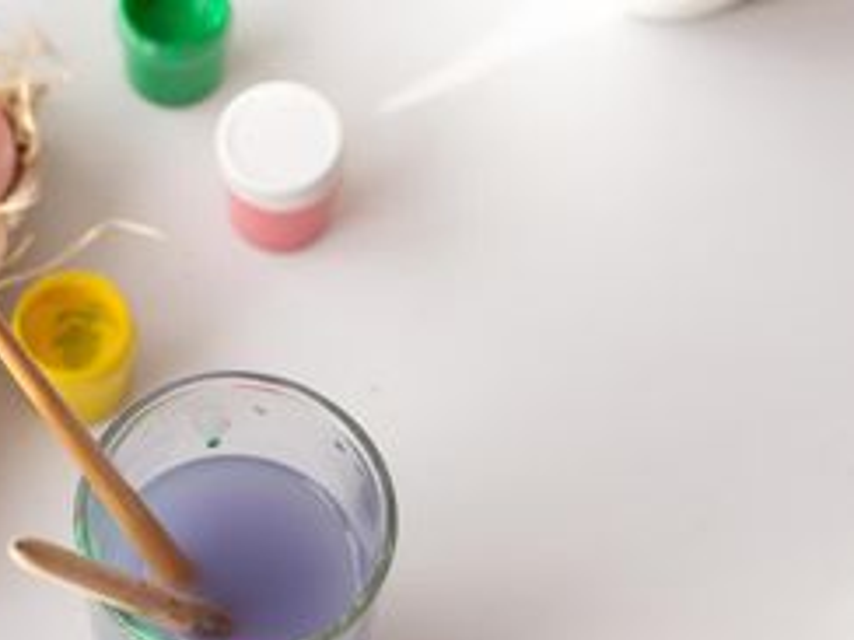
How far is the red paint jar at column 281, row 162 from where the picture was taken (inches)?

I'd estimate 34.8 inches.

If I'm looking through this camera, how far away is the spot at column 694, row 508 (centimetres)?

Maybe 87.3 centimetres.

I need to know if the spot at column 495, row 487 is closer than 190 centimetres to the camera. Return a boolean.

true

